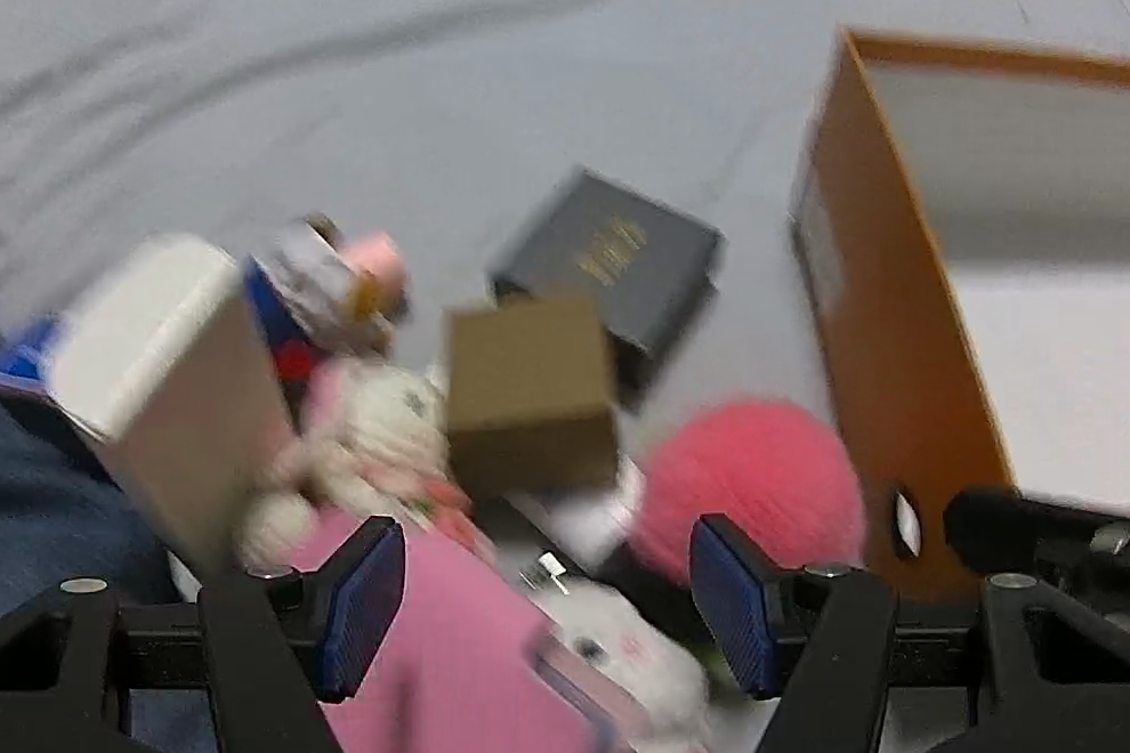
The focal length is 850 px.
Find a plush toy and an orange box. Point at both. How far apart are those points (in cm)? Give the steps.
Plush toy: pixel (759, 463), depth ~ 27.3 cm
Orange box: pixel (1018, 232), depth ~ 39.9 cm
Gap in the image plane ~ 20.1 cm
Depth gap = 39.9 - 27.3 = 12.6 cm
Straight-line distance = sqrt(gap in the image plane**2 + depth gap**2) = sqrt(20.1**2 + 12.6**2) = 23.7 cm
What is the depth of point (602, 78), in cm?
47.4
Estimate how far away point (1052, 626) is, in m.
0.08
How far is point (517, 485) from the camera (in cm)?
29.9
